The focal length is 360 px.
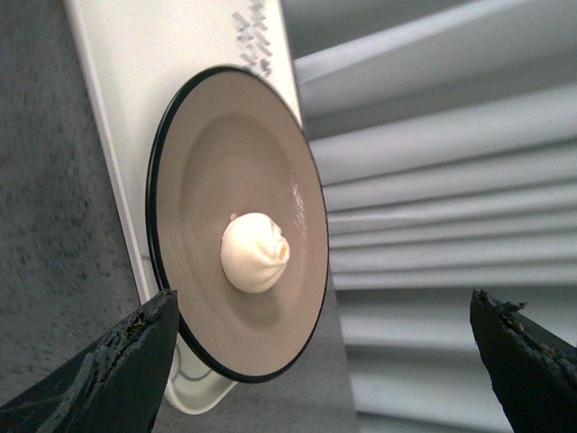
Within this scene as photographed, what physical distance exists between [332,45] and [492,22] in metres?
0.20

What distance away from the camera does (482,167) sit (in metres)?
0.39

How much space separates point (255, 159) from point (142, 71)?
0.356ft

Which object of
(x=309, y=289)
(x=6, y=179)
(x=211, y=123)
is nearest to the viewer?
(x=6, y=179)

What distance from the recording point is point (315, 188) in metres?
0.37

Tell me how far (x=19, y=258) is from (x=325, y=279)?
0.826 ft

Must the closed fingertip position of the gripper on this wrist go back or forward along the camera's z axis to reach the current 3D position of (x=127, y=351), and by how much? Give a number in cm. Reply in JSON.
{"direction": "back", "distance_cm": 2.7}

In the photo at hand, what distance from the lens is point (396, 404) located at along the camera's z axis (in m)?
0.51

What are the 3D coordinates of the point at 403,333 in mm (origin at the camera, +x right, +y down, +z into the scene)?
(153, 151, 479)

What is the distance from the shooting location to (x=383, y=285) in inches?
18.86

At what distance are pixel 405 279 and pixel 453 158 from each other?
0.16 meters

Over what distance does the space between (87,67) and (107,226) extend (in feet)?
0.31

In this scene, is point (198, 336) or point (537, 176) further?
point (537, 176)

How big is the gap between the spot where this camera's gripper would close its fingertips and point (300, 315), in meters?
0.22

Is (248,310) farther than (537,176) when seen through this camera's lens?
No

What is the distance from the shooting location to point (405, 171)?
0.43 m

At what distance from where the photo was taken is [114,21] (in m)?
0.23

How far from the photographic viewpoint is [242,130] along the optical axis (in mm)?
286

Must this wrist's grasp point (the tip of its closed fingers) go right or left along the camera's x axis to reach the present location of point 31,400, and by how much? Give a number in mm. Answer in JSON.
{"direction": "left", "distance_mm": 52}

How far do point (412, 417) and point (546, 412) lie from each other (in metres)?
0.50

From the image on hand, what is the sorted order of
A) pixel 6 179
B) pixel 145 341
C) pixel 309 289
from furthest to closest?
pixel 309 289 → pixel 6 179 → pixel 145 341

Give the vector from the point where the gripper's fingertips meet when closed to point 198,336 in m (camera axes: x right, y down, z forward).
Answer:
(-0.057, 0.041, 0.095)

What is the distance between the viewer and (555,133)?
0.35m

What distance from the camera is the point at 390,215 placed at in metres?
0.45

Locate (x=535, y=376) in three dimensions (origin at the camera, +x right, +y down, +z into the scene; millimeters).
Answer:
(53, 33, 76)

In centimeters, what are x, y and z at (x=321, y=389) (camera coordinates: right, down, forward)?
(4.0, 20.6, 43.7)

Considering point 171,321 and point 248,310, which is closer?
point 171,321
